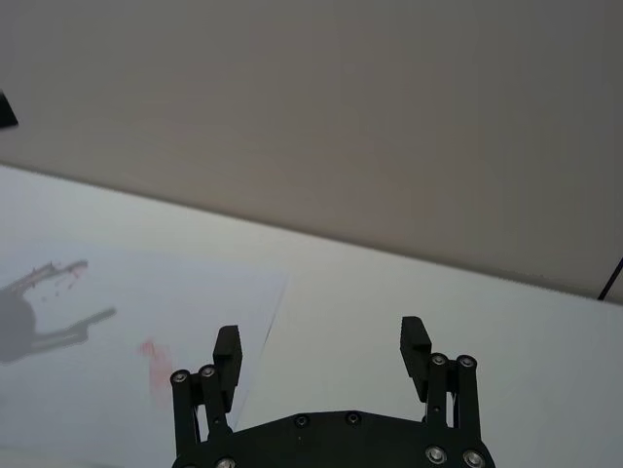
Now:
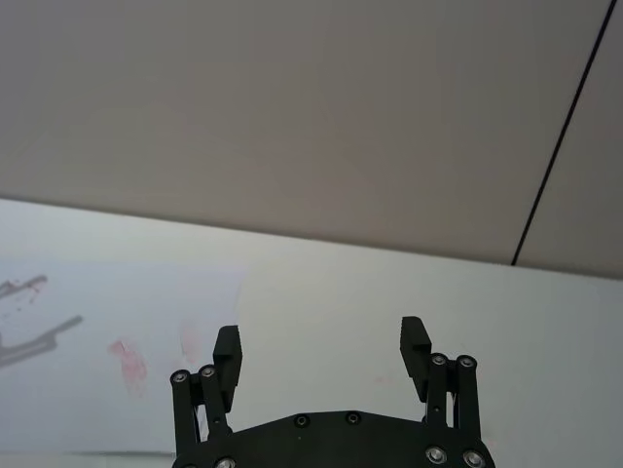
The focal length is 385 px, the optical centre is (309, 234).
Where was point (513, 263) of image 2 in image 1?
[600, 298]
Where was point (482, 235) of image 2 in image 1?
[563, 259]
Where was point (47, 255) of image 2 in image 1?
[89, 240]
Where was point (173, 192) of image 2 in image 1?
[220, 183]
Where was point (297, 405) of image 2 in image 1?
hidden
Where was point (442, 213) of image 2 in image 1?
[517, 230]
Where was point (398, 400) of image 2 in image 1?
hidden
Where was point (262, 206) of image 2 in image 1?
[312, 205]
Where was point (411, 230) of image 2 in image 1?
[477, 246]
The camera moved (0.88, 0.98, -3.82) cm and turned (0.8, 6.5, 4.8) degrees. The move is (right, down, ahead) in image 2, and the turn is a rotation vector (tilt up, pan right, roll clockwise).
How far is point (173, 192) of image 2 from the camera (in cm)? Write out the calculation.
In image 1: (220, 183)
Lens distortion: small
With the camera's turn undone = (220, 183) rotated by (-0.8, -6.5, -4.8) degrees = (169, 197)
Parallax in y = 197 − 192 = 5 px, too small to triangulate
Depth by eye ≈ 47.3 cm
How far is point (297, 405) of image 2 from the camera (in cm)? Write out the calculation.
In image 1: hidden, so can't triangulate
Depth by eye ≈ 29.5 cm
